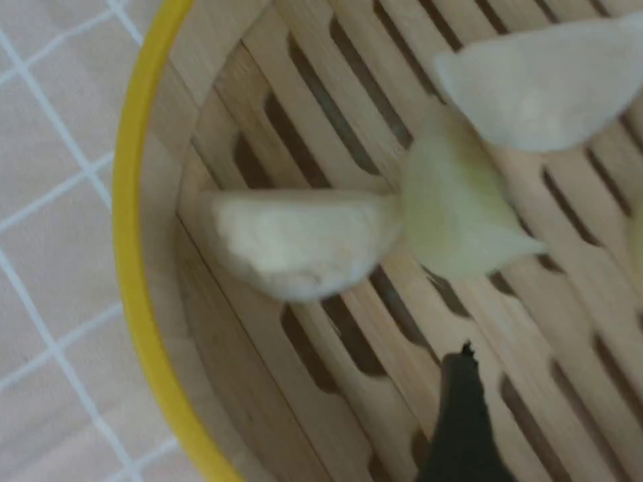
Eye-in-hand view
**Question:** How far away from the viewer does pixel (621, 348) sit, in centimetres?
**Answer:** Depth: 19.4 centimetres.

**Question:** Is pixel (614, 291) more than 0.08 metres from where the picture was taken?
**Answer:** Yes

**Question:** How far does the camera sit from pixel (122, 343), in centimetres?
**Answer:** Its depth is about 20.6 centimetres.

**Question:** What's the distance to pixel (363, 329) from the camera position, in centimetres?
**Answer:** I'd say 20.0 centimetres.

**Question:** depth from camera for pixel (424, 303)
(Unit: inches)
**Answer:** Depth: 7.9 inches.

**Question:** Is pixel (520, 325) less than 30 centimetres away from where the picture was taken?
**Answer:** Yes

